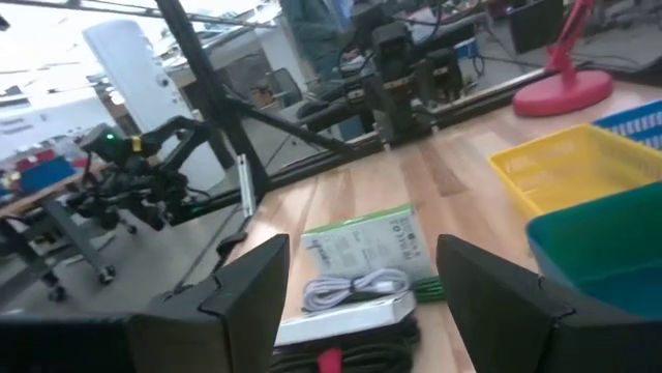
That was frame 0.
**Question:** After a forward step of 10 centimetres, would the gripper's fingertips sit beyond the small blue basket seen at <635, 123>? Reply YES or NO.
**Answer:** NO.

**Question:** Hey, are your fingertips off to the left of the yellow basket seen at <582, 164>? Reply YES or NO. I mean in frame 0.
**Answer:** YES.

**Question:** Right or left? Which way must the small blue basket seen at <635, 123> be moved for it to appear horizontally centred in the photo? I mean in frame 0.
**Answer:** left

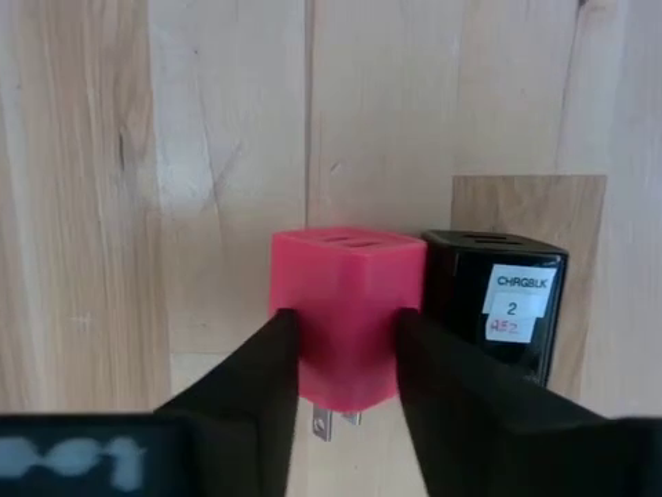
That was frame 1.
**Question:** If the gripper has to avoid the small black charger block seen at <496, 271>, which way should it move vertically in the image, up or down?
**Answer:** down

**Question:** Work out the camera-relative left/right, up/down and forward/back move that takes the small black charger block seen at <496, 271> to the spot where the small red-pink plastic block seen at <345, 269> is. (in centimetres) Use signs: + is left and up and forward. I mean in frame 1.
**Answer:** 3.1, 0.0, 0.1

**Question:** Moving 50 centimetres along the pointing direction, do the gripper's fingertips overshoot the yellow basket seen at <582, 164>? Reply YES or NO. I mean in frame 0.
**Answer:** YES.

